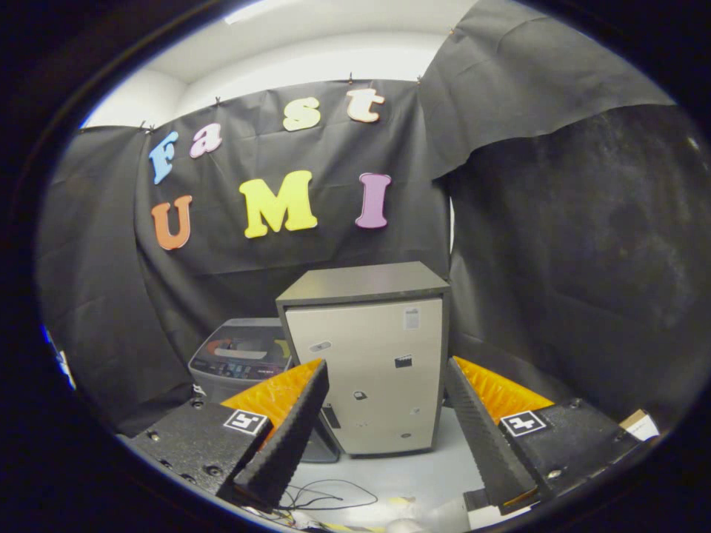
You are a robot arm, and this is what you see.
<question>What's the camera's distance to the spot at (404,329)? (in centimeters)</question>
<answer>about 48.5 centimeters</answer>
<question>I'd like the distance from the camera to the spot at (252,218). (in centimeters)</question>
<answer>about 100.8 centimeters</answer>
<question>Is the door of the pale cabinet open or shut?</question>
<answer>It's shut.</answer>
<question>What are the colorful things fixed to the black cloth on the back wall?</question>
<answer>They are large letters spelling out "Fast UMI".</answer>
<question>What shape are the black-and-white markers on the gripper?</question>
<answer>The markers are square.</answer>
<question>Camera distance of the washing machine seen at (241,359)? (in centimeters)</question>
<answer>about 60.7 centimeters</answer>
